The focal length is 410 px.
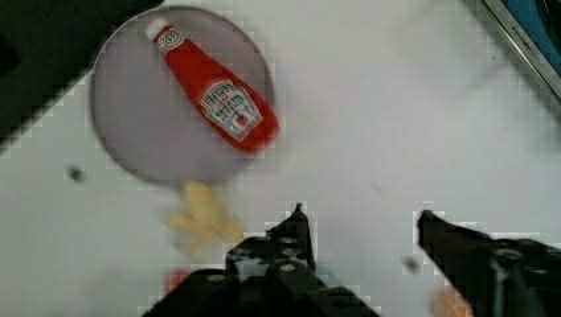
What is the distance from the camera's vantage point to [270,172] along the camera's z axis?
552 mm

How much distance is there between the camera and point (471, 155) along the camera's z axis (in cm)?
56.3

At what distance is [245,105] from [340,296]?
17.45 inches

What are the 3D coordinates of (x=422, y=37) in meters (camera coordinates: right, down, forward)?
(0.189, -0.162, 0.569)

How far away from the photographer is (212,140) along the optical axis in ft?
1.817

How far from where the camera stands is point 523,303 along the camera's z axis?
105 millimetres

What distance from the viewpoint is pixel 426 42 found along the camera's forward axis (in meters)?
0.570

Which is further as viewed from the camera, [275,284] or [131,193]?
[131,193]

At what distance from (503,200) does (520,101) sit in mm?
141

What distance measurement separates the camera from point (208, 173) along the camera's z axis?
551mm

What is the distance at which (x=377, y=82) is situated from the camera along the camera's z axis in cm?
56.6

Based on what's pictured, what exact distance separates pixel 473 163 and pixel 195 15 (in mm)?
428

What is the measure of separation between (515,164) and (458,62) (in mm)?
161

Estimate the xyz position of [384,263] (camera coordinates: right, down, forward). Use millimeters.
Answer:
(132, 148, 553)

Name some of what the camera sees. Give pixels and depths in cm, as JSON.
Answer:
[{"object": "ketchup", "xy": [215, 99], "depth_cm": 51.4}, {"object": "plate", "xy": [132, 126], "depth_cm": 54.4}]

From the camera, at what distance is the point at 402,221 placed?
558mm

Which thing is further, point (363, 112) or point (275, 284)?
point (363, 112)
